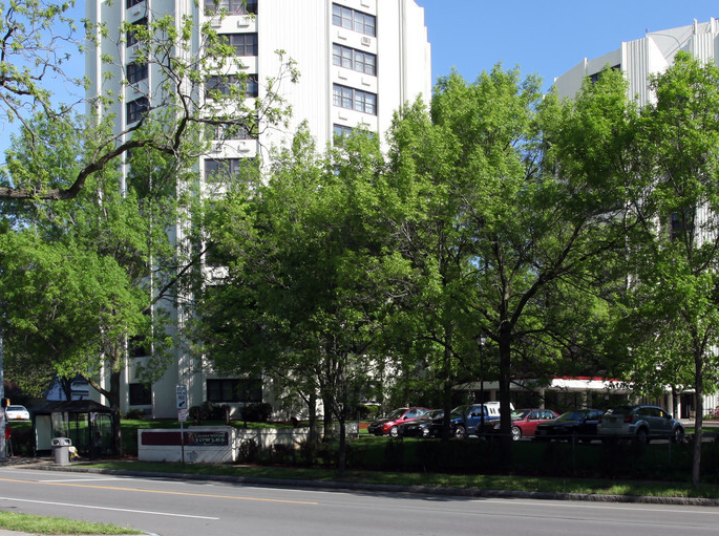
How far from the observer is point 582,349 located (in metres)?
24.6

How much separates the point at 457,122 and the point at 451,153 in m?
1.38

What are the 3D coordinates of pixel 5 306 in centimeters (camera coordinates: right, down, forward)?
(-1436, 153, 3648)

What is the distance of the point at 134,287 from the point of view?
36.9m

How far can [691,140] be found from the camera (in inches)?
747

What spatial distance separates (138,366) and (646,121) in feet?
83.1

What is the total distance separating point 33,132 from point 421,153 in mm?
11733

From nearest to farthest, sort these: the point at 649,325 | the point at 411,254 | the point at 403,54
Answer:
the point at 649,325 < the point at 411,254 < the point at 403,54

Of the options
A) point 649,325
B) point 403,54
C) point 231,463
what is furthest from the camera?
point 403,54

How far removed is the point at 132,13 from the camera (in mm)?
55057

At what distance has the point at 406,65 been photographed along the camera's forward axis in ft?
195

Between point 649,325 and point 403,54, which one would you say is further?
point 403,54

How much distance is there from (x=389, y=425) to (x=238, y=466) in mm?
12997

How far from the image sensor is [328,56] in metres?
54.1

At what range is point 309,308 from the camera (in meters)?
26.9

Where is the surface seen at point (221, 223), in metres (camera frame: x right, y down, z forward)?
(-5.00, -1.63, 32.11)

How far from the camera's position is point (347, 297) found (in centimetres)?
2477

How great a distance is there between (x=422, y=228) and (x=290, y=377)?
8704mm

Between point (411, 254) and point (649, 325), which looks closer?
point (649, 325)

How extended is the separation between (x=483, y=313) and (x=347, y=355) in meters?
5.95

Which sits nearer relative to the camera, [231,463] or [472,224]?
[472,224]

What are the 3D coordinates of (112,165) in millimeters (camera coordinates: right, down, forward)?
(-8763, -3683, 31361)

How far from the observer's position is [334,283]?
26.5 m
